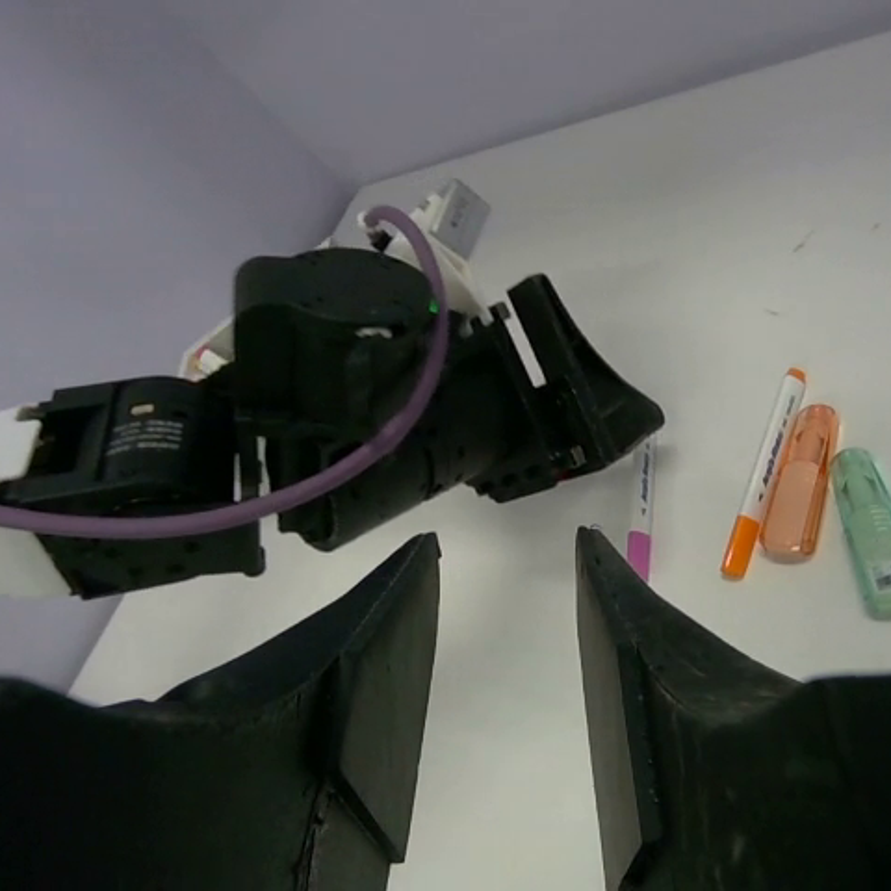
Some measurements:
- Along the approach axis only, how far from the fingertips to the orange-ended pen @ column 791, row 394?
Options: 34 inches | 70 inches | 16 inches | 8 inches
- 8 inches
- In which lateral direction, left or right, does the orange-ended pen @ column 791, row 394 sit relative to the gripper?
Options: right | left
- right
